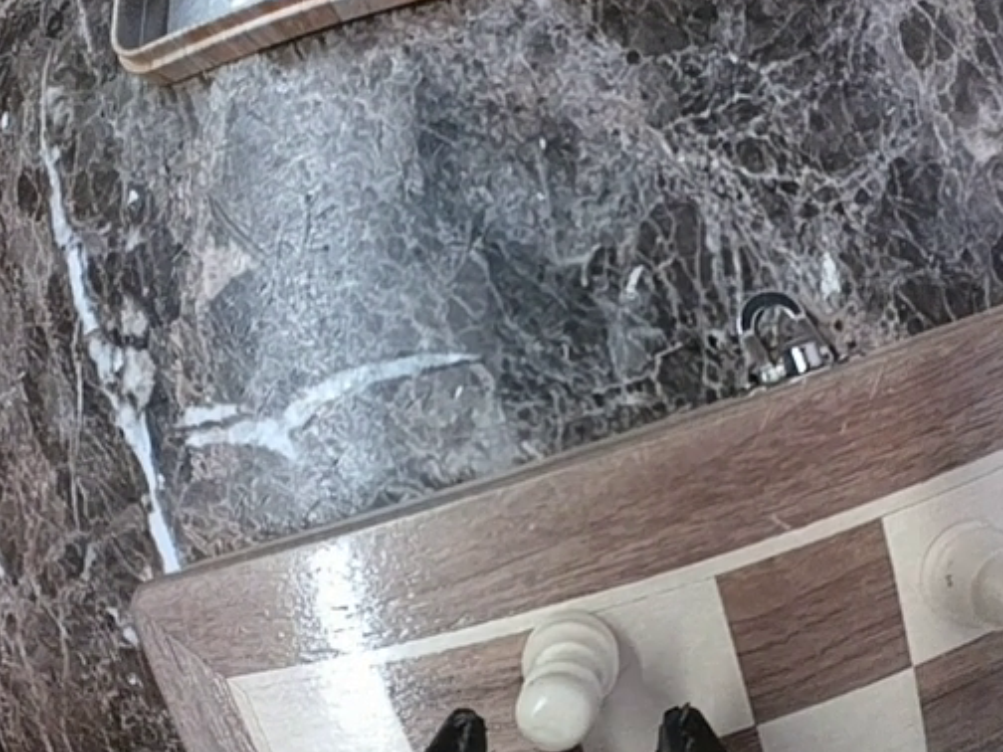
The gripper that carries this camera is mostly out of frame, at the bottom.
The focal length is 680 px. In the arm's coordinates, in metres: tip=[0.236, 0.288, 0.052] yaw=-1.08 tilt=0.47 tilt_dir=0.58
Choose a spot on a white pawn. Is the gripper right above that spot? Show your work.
White pawn: pixel (568, 681)
Where the gripper would land: (573, 739)
Error right in the picture ≈ 0.000 m
Error up in the picture ≈ 0.013 m
Picture right, in the arm's axes = (cos(yaw), sin(yaw)) = (cos(-1.08), sin(-1.08)) = (0.471, -0.882)
Picture up, in the arm's axes = (-sin(yaw), cos(yaw)) = (0.882, 0.471)
Move = error right × picture right + error up × picture up = 0.000 × (0.471, -0.882) + 0.013 × (0.882, 0.471) = (0.011, 0.006) m
Goal = tip + move = (0.236, 0.288) + (0.011, 0.006) = (0.247, 0.294) m
Length of the move = √(0.011² + 0.006²) = 0.013 m
Lined up (within 0.02 m)? 0.013 < 0.02, so yes
